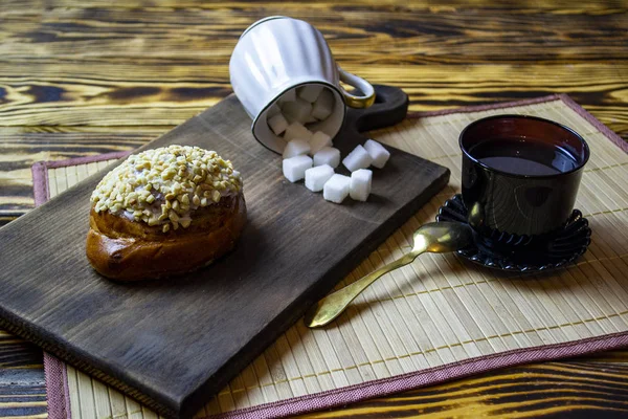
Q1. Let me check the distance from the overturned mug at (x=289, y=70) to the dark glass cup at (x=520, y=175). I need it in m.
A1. around 0.194 m

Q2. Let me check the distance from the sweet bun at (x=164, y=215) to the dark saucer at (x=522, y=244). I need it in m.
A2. around 0.225 m

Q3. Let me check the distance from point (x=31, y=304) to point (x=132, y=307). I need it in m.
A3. around 0.060 m

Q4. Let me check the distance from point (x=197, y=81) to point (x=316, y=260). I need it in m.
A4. around 0.305 m

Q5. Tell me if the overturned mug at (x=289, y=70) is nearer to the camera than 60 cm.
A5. nope

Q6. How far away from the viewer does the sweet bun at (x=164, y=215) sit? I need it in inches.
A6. around 26.9 in

